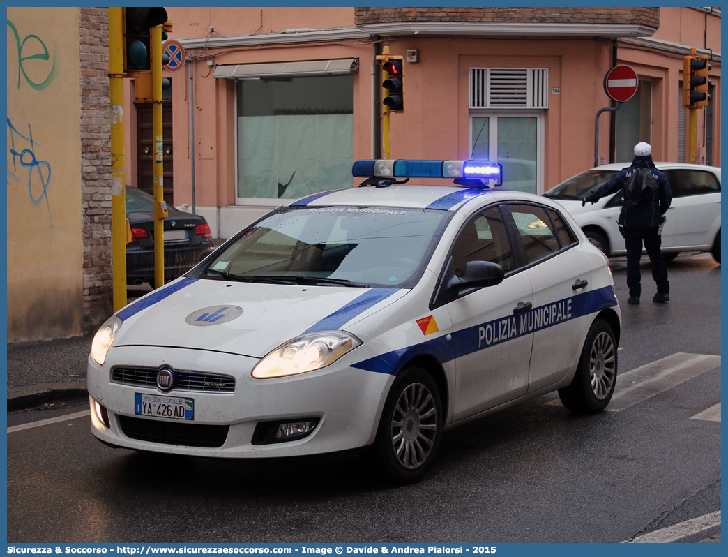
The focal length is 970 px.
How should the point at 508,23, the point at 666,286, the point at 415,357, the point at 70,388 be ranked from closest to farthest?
1. the point at 415,357
2. the point at 70,388
3. the point at 666,286
4. the point at 508,23

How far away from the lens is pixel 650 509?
15.6 feet

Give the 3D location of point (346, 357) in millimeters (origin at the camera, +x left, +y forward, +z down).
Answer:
(87, 4730, 383)

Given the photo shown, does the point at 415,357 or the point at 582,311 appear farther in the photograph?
the point at 582,311

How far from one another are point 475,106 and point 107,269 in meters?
11.9

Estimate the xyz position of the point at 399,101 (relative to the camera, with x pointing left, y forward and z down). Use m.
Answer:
(-0.57, 15.42, -2.82)

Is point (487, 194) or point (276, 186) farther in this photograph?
point (276, 186)

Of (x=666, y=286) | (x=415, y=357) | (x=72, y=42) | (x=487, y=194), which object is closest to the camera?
(x=415, y=357)

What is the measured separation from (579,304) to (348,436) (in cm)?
239

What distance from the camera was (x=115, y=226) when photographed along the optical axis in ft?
26.8

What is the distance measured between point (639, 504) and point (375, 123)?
15.7m

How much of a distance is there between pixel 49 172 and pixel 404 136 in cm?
1103

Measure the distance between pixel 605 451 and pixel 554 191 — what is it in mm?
10571

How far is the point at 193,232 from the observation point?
1233 centimetres

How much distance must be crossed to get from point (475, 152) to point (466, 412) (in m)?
15.4

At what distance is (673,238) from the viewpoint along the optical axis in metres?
15.7

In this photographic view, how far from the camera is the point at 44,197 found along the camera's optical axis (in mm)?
9375

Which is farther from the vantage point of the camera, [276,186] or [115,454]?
[276,186]

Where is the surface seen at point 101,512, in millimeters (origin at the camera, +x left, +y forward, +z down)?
(1266, 4668, 1128)

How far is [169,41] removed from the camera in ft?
58.5

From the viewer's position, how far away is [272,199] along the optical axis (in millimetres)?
21141

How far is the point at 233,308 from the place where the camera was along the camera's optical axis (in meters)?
5.16

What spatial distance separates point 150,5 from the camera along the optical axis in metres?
7.92
